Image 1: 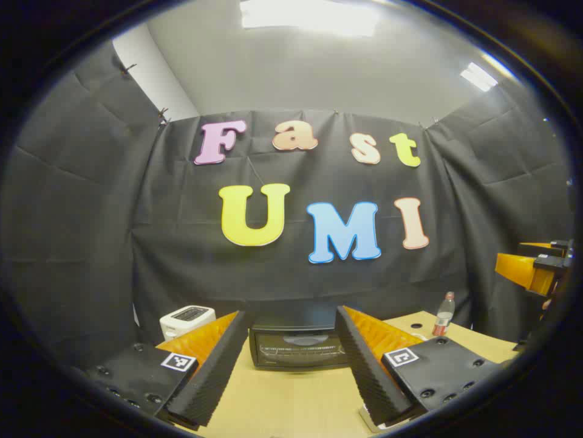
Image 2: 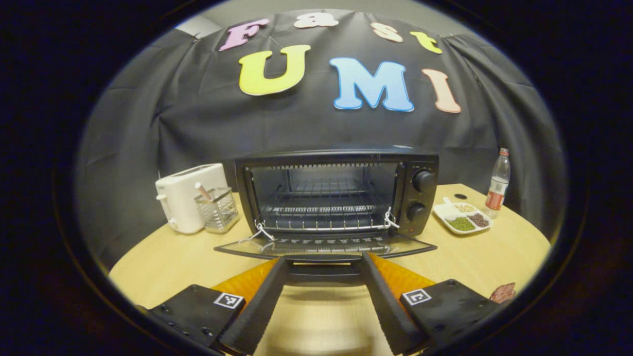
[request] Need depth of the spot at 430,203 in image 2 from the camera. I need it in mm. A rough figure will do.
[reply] 251 millimetres.
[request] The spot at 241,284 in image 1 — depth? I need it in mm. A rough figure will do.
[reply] 836 millimetres.
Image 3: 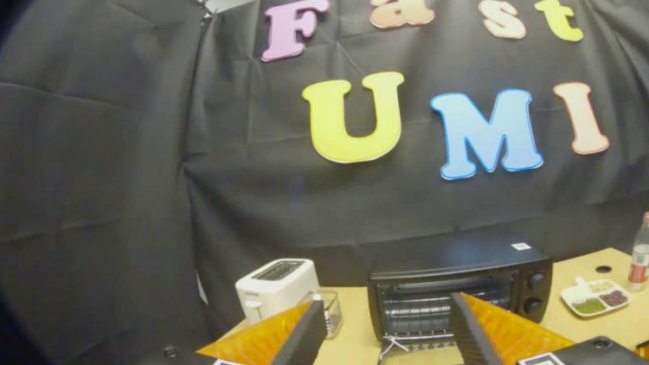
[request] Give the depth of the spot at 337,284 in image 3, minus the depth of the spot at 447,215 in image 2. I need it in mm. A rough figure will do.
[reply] 577 millimetres.
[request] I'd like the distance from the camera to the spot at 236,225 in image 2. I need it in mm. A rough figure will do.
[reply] 403 millimetres.
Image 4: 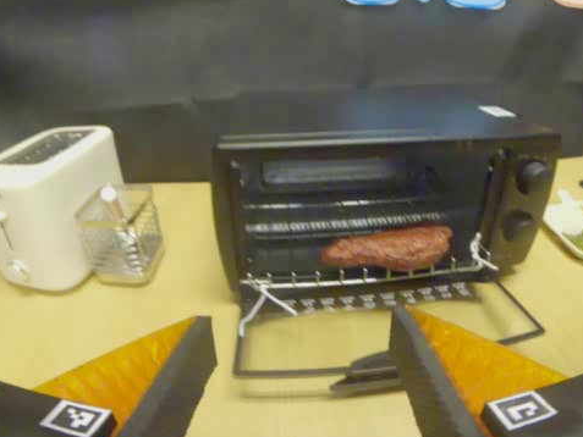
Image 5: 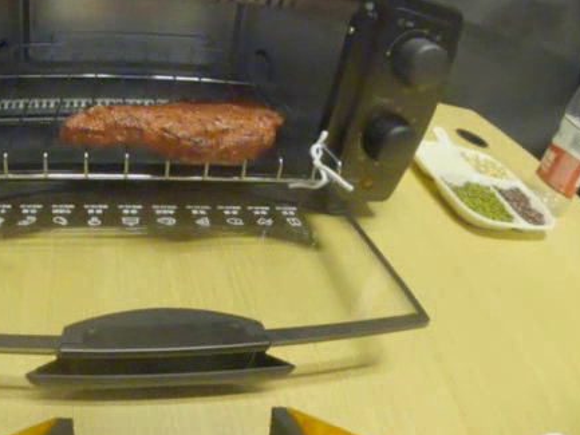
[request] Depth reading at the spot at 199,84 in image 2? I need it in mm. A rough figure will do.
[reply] 549 millimetres.
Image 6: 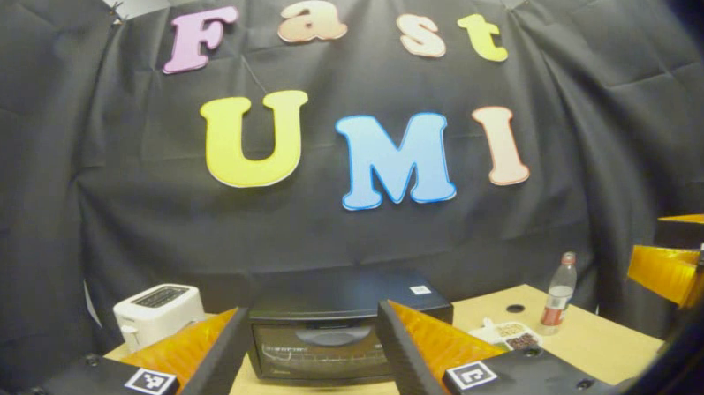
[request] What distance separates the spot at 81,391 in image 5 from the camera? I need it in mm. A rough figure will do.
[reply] 169 millimetres.
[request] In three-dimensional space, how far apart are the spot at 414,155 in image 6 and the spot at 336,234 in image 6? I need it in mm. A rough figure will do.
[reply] 373 millimetres.
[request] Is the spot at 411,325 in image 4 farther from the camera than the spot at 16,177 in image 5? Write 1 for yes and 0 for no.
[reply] 0
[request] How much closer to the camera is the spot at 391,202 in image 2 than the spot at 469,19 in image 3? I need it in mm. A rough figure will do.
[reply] 531 millimetres.
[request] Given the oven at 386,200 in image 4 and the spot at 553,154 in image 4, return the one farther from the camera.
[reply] The oven at 386,200 in image 4.
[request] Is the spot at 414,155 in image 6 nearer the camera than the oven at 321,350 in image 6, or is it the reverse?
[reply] The oven at 321,350 in image 6.
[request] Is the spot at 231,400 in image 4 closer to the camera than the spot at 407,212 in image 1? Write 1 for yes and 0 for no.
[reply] 1
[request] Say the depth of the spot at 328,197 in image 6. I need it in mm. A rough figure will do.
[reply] 839 millimetres.
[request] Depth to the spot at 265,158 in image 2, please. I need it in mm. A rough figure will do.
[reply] 254 millimetres.
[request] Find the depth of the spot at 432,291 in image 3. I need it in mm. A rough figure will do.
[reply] 615 millimetres.
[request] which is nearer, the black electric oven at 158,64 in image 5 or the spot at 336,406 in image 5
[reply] The spot at 336,406 in image 5.
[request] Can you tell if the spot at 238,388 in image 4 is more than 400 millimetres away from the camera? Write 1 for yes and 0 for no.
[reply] 0
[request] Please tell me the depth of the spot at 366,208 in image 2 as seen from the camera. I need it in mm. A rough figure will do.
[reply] 364 millimetres.
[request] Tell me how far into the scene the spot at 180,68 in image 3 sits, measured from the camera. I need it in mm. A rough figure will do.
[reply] 955 millimetres.
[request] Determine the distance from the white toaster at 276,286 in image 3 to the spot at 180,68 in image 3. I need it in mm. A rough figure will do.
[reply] 1011 millimetres.
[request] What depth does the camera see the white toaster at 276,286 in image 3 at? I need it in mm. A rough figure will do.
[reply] 560 millimetres.
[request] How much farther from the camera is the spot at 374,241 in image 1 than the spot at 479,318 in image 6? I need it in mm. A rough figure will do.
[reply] 253 millimetres.
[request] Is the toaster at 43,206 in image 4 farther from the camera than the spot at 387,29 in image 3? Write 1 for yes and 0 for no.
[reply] 0
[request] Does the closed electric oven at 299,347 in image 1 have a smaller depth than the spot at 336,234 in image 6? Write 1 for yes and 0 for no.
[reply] 1
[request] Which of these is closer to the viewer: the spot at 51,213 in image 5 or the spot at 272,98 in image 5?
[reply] The spot at 51,213 in image 5.
